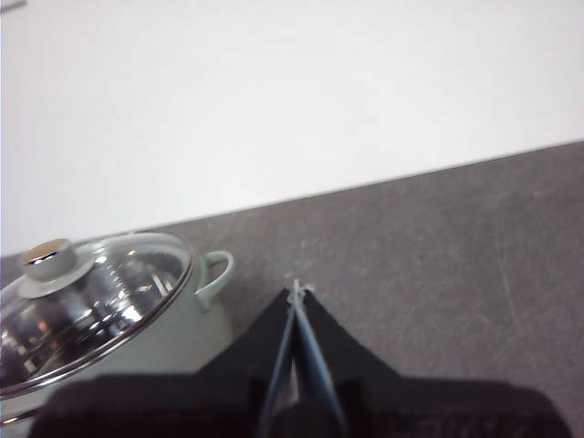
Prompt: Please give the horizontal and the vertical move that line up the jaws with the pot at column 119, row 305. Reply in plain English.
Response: Translate 21.1 centimetres to the left and 20.0 centimetres down.

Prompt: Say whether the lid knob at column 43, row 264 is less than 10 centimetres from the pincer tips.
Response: No.

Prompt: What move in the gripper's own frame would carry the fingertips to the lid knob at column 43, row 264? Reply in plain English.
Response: The TCP reaches the lid knob at column 43, row 264 after a tool-frame translation of 22.5 centimetres to the left, 9.8 centimetres down and 21.1 centimetres forward.

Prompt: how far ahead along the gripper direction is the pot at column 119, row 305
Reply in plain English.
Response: Roughly 30.1 centimetres.

